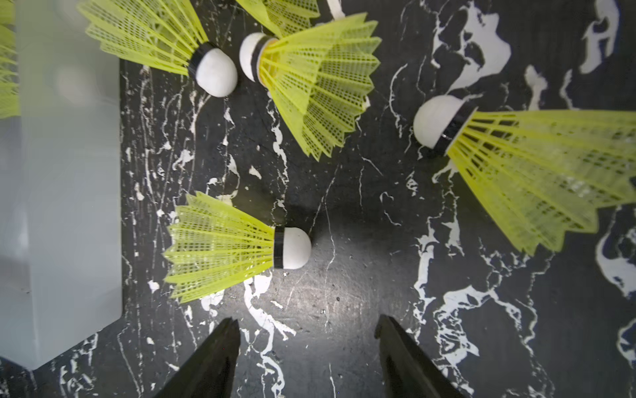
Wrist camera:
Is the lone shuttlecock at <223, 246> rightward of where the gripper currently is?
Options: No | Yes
No
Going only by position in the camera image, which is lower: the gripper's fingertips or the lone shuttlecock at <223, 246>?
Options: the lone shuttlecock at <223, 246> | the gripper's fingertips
the gripper's fingertips
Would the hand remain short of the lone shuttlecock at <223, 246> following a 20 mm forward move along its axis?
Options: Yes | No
Yes
